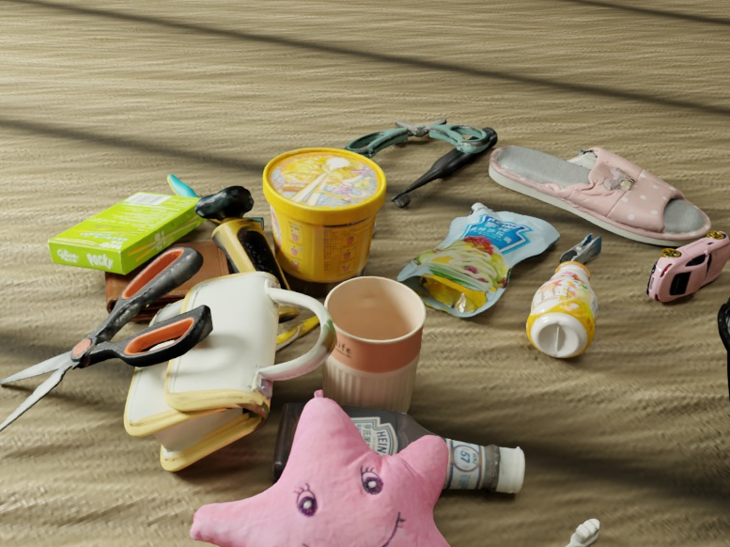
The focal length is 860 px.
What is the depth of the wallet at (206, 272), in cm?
84.8
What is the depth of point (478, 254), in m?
0.89
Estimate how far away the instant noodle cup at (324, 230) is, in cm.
85.9
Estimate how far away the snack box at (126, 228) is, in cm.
87.5
